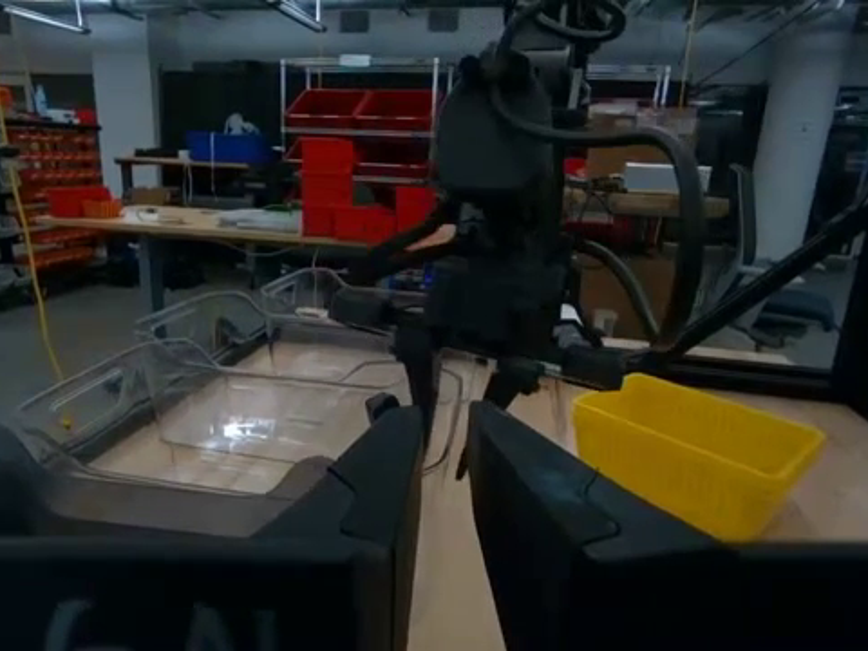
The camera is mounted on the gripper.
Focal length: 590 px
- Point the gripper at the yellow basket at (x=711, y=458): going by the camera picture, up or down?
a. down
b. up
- a
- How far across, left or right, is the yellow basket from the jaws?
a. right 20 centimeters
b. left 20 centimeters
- a
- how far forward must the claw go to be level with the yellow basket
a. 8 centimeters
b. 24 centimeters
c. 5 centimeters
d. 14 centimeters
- b
